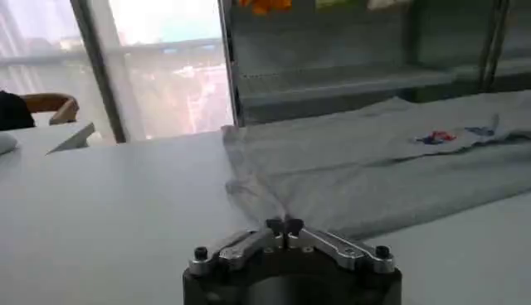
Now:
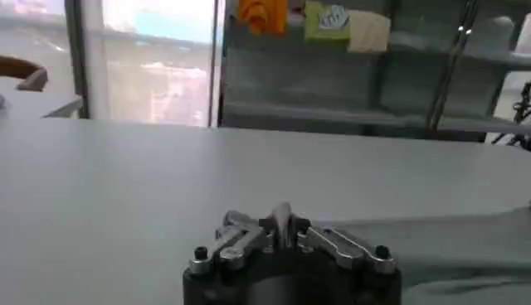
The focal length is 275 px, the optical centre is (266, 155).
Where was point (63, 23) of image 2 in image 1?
[84, 50]
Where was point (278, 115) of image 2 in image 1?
[301, 98]
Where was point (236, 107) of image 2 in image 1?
[252, 99]
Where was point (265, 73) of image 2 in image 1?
[283, 55]
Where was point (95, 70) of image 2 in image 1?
[120, 88]
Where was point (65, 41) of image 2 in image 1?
[90, 66]
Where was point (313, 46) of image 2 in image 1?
[330, 14]
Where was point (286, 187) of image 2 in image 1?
[296, 197]
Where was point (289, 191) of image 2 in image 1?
[299, 202]
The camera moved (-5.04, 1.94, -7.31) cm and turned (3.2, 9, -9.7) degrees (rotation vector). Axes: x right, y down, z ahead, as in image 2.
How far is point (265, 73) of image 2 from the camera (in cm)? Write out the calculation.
Same point in image 1: (283, 55)
Lens distortion: small
Corrected for the turn = (283, 55) rotated by (-3.2, -9, 9.7) degrees = (255, 73)
Shift in x = 255 − 265 = -10 px
Pixels from centre = 255 − 266 = -11 px
Depth = (focal length × move right − pixels from centre × move ahead) ÷ shift = (275 × (-5.04) − (-11) × (-7.31)) ÷ (-10) = (-1386 − 80.41) ÷ (-10) = -1466.41 ÷ (-10) = 146.6 cm
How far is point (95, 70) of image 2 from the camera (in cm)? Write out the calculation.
Same point in image 1: (120, 88)
Lens distortion: small
Corrected for the turn = (120, 88) rotated by (-3.2, -9, 9.7) degrees = (76, 69)
Shift in x = 76 − 95 = -19 px
Pixels from centre = 76 − 266 = -190 px
Depth = (focal length × move right − pixels from centre × move ahead) ÷ shift = (275 × (-5.04) − (-190) × (-7.31)) ÷ (-19) = (-1386 − 1388.9) ÷ (-19) = -2774.9 ÷ (-19) = 146.0 cm
